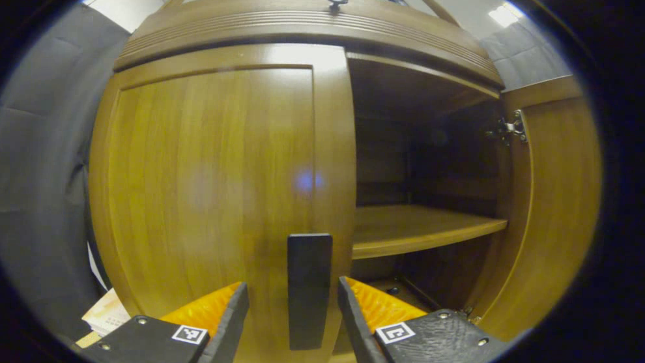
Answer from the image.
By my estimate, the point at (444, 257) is 15 inches from the camera.
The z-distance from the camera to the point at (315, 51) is 7 inches.
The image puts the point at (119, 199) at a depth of 5 inches.
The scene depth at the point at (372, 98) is 13 inches.
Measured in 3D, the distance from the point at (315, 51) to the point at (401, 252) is 10 inches.
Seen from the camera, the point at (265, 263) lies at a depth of 7 inches.
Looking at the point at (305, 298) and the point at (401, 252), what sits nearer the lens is the point at (305, 298).
